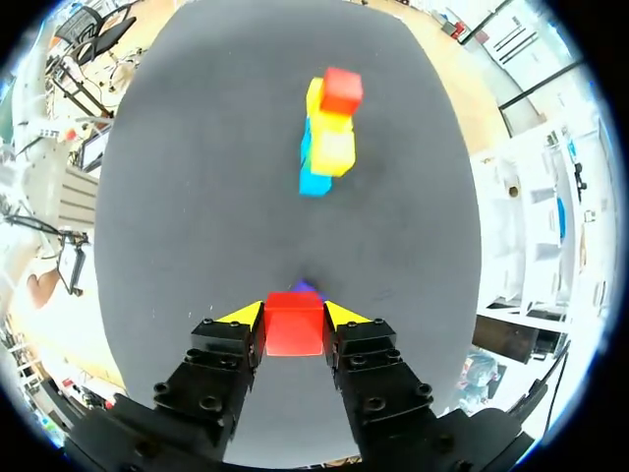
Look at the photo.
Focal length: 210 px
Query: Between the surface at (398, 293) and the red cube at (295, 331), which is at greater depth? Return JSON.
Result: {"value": "surface at (398, 293)"}
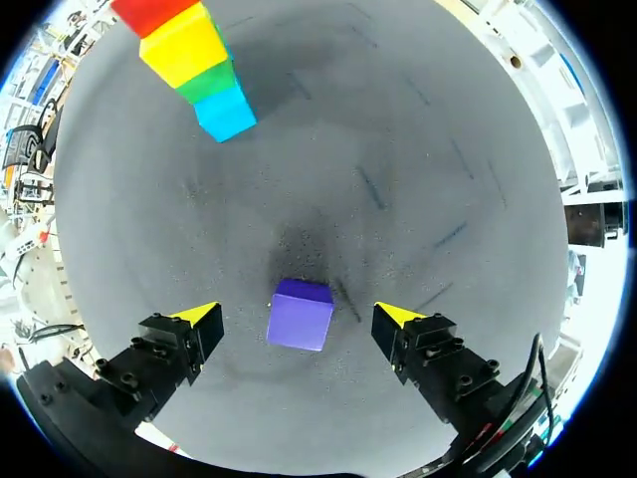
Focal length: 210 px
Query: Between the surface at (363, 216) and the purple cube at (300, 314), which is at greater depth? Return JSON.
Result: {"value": "surface at (363, 216)"}
